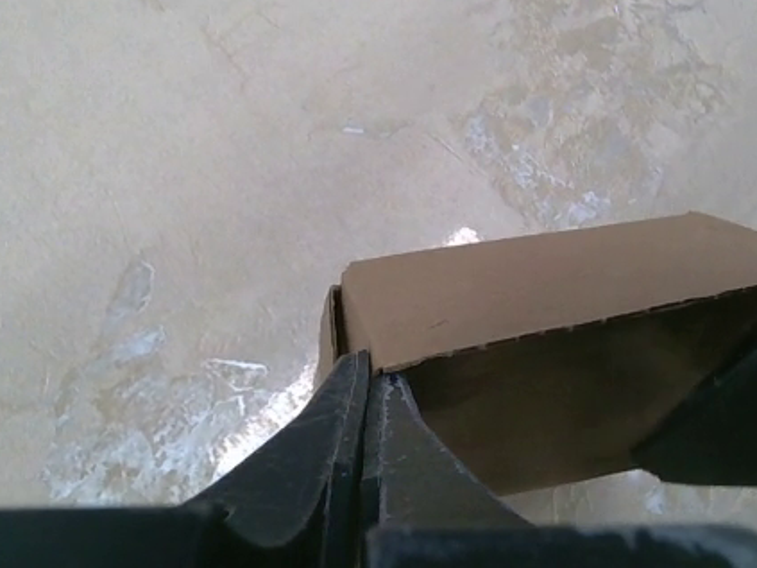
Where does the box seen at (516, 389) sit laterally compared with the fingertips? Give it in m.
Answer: Right 0.033 meters
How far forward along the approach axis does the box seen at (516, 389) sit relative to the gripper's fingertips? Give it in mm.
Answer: Approximately 7 millimeters
